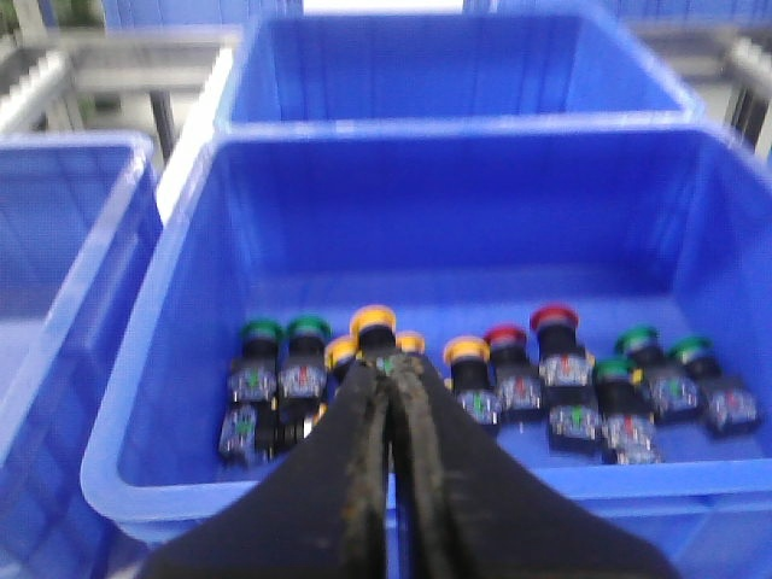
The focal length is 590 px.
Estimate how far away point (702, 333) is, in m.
0.510
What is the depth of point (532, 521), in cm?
6.2
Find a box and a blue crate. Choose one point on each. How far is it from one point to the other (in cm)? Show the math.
Box: at (561, 59), depth ≈ 77.8 cm
Blue crate: at (79, 214), depth ≈ 51.6 cm
Gap across the image ≈ 54.3 cm
Depth gap = 77.8 − 51.6 = 26.2 cm
Distance = √(gap across the image² + depth gap²) = √(54.3² + 26.2²) = 60.3 cm
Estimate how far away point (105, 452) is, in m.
0.266
